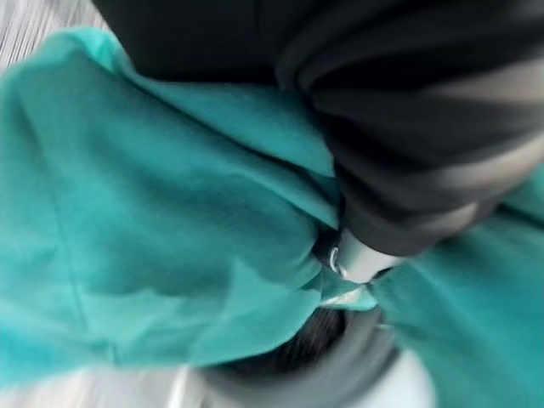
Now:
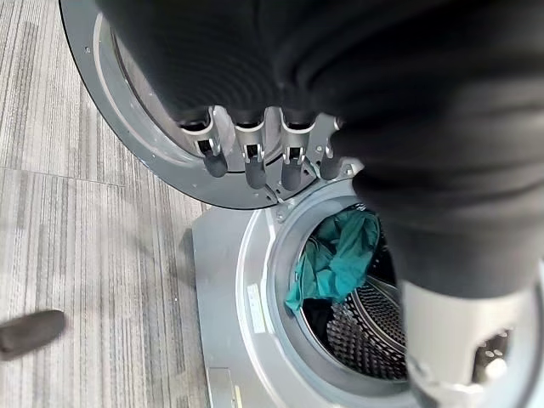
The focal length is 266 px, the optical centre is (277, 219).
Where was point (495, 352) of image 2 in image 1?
moved
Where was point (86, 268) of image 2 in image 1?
out of view
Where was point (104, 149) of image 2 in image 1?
out of view
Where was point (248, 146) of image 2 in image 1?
moved
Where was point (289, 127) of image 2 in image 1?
moved
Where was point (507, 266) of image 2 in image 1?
moved
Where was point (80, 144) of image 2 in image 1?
out of view
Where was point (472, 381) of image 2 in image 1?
moved
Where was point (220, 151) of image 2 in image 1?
moved
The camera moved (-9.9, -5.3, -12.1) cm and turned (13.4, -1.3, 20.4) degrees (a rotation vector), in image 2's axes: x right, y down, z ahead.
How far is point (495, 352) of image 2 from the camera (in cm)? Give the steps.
Match in image 1: it moved, so can't triangulate
Depth by eye ≈ 7.5 cm
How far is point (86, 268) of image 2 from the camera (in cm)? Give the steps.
Match in image 1: out of view, so can't triangulate
Depth by eye ≈ 53.4 cm
